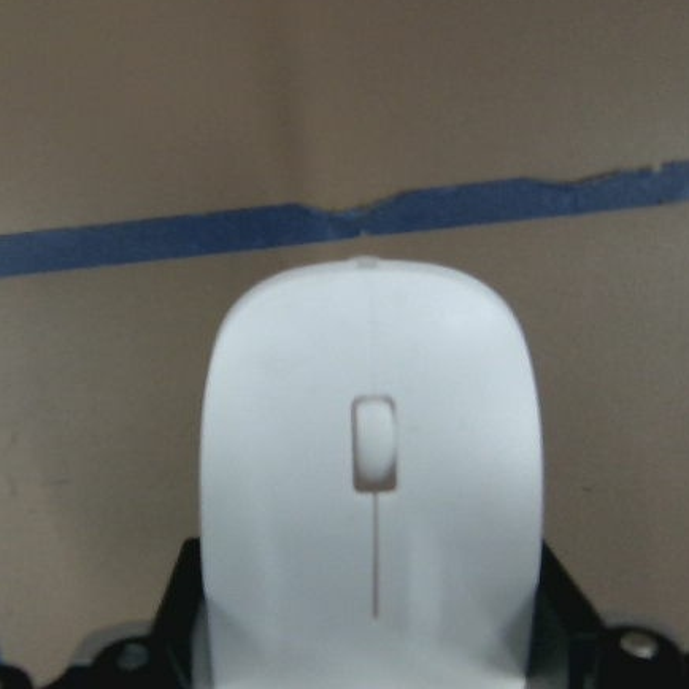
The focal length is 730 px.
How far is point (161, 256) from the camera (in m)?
0.17
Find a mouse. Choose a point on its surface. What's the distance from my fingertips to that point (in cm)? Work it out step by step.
Where the fingertips would meet: pixel (362, 578), depth ≈ 16.0 cm
Mouse: pixel (372, 446), depth ≈ 13.1 cm
Forward = object depth - fingertip depth = 13.1 - 16.0 = -2.9 cm
Right of the fingertips ≈ 0.0 cm
Down from the fingertips ≈ -3.4 cm
Distance = √(forward² + right² + down²) = √((-2.9)² + 0.0² + (-3.4)²) = 4.5 cm
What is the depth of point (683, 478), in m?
0.20
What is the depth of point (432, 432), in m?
0.13
